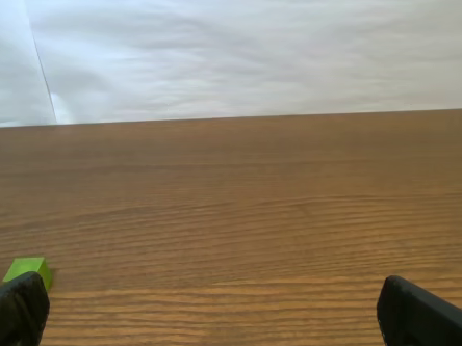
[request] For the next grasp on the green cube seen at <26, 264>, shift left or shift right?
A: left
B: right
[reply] A
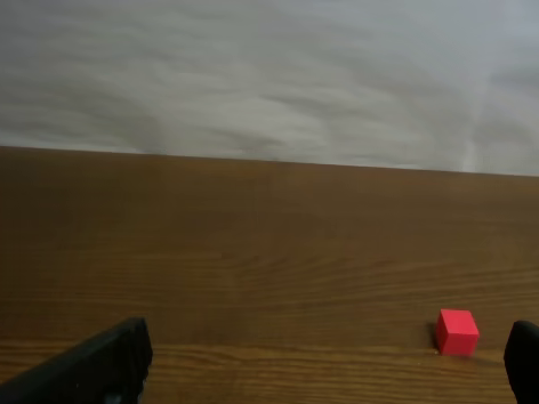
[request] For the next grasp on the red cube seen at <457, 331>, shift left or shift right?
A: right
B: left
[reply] A
